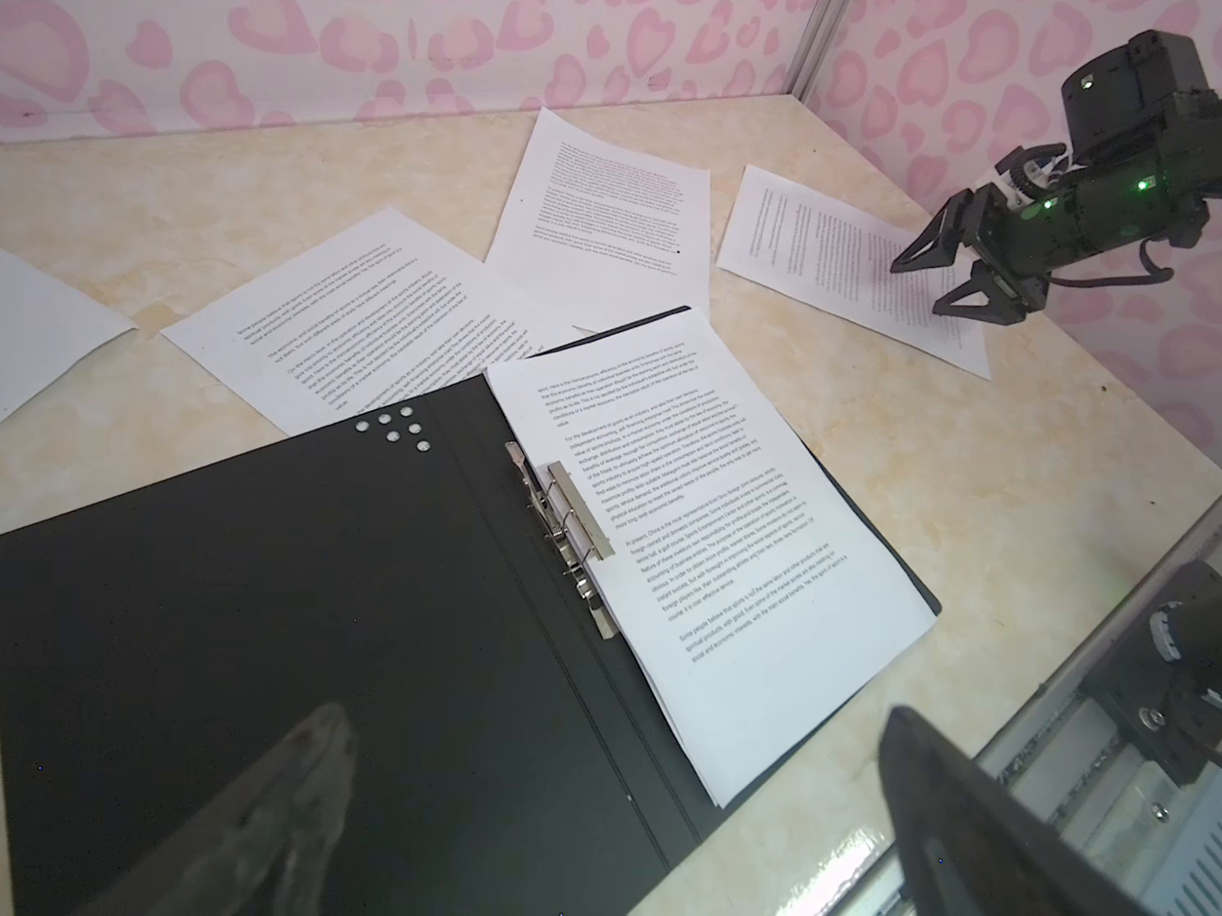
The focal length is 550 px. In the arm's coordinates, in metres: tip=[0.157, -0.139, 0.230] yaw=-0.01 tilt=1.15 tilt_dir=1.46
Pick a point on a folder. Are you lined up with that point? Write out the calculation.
Folder: pixel (270, 655)
Where the gripper would land, going straight down: (505, 838)
Gap right in the image ≈ -0.129 m
Gap up in the image ≈ 0.073 m
Image right, in the arm's axes = (cos(yaw), sin(yaw)) = (cos(-0.01), sin(-0.01)) = (1.000, -0.010)
Image up, in the arm's axes = (-sin(yaw), cos(yaw)) = (0.010, 1.000)
Move = gap right × image right + gap up × image up = -0.129 × (1.000, -0.010) + 0.073 × (0.010, 1.000) = (-0.128, 0.074) m
New position = tip + move = (0.157, -0.139) + (-0.128, 0.074) = (0.029, -0.065) m
Distance to move = √((-0.128)² + 0.074²) = 0.148 m
Lined up (within 0.02 m)? 0.148 ≥ 0.02, so no
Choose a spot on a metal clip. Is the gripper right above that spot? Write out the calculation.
Metal clip: pixel (566, 536)
Where the gripper would land, going straight down: (505, 838)
Gap right in the image ≈ 0.022 m
Gap up in the image ≈ 0.148 m
Image right, in the arm's axes = (cos(yaw), sin(yaw)) = (cos(-0.01), sin(-0.01)) = (1.000, -0.010)
Image up, in the arm's axes = (-sin(yaw), cos(yaw)) = (0.010, 1.000)
Move = gap right × image right + gap up × image up = 0.022 × (1.000, -0.010) + 0.148 × (0.010, 1.000) = (0.023, 0.148) m
New position = tip + move = (0.157, -0.139) + (0.023, 0.148) = (0.180, 0.009) m
Distance to move = √(0.023² + 0.148²) = 0.150 m
Lined up (within 0.02 m)? 0.150 ≥ 0.02, so no
